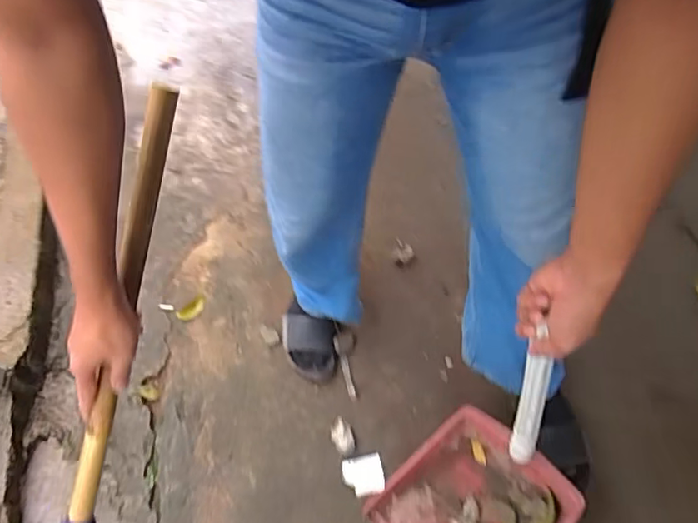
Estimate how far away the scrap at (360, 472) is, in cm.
105.4
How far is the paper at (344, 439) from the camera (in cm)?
109.1
